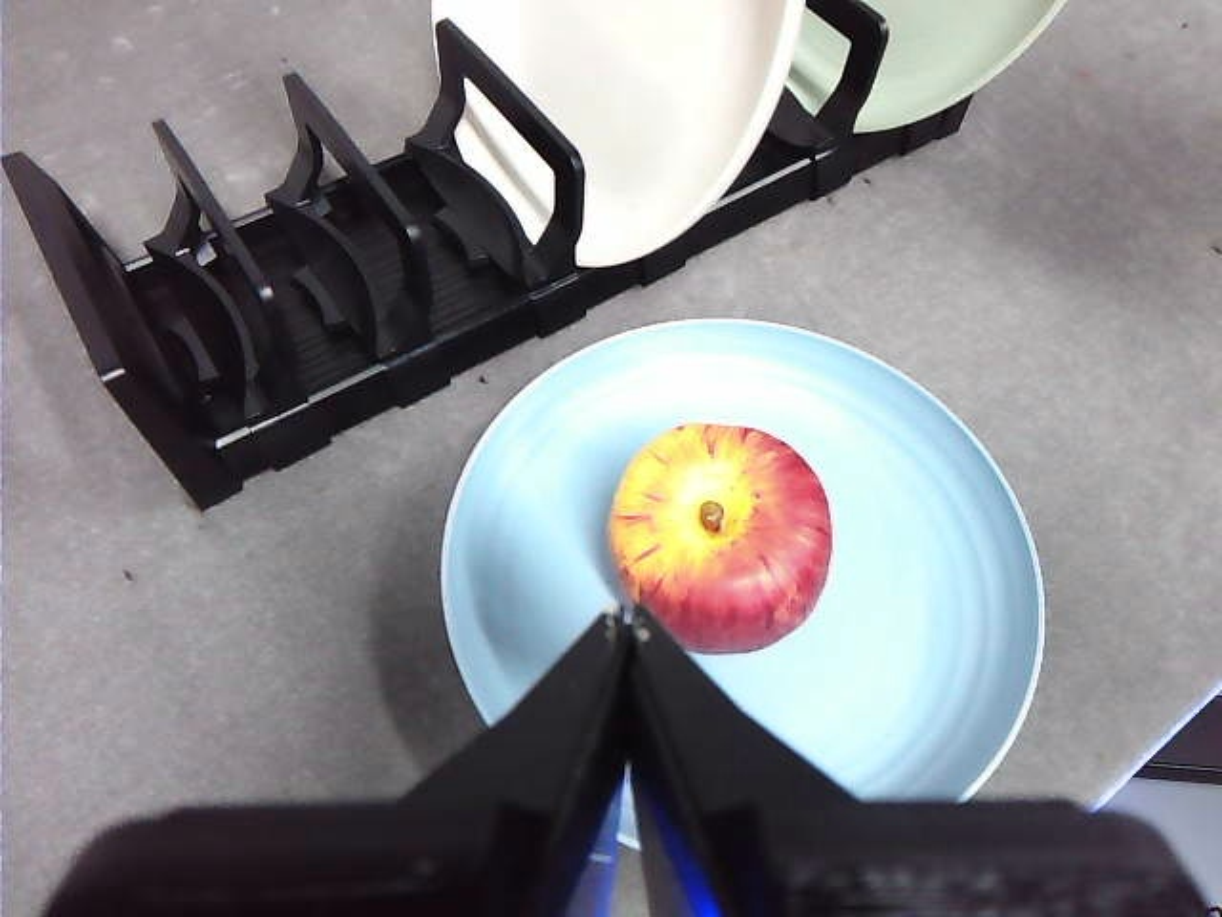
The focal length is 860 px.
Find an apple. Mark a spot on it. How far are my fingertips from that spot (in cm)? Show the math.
Where the fingertips would meet: at (624, 635), depth ≈ 13.3 cm
Apple: at (718, 526), depth ≈ 27.6 cm
Ahead = object depth - fingertip depth = 27.6 - 13.3 = 14.3 cm
Right of the fingertips ≈ 3.0 cm
Down from the fingertips ≈ -0.6 cm
Total distance = √(ahead² + right² + down²) = √(14.3² + 3.0² + (-0.6)²) = 14.6 cm
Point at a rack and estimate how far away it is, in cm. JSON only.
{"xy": [264, 329], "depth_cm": 29.3}
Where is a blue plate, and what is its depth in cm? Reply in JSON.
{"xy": [902, 688], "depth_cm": 29.4}
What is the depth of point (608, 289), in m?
0.381
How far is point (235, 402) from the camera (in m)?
0.327
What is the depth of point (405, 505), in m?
0.330
